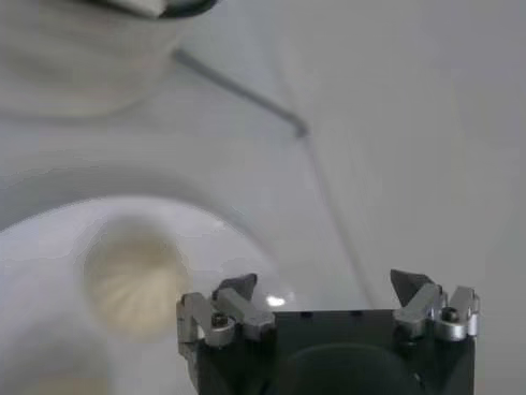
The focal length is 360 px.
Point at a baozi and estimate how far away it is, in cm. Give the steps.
Location: (132, 274)
Endpoints: (114, 330), (153, 231)
Apparent size = sqrt((153 - 114)**2 + (330 - 231)**2) = 106 px
Actual size ~ 9.0 cm
Depth = focal length * actual size / apparent size = 360 * 9.0 / 106 = 30.6 cm
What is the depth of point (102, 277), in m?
0.29
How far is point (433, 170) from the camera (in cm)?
45.8
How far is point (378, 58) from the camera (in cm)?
49.1
